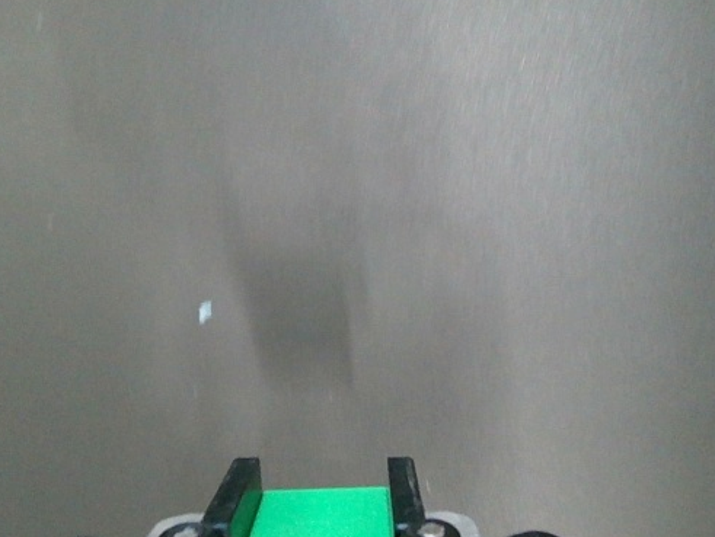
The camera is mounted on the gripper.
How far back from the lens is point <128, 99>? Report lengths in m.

The camera sees point <128, 99> at a depth of 0.222 metres.

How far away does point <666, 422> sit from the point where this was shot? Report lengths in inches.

The z-distance from the camera to point <666, 422> is 8.4 inches.

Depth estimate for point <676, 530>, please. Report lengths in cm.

From the lens, point <676, 530> is about 21.7 centimetres away.

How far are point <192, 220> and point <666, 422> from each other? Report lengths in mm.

The vector from point <192, 220> to point <666, 422> has a length of 201 millimetres.

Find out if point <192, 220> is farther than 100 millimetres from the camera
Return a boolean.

true

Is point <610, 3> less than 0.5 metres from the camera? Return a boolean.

true

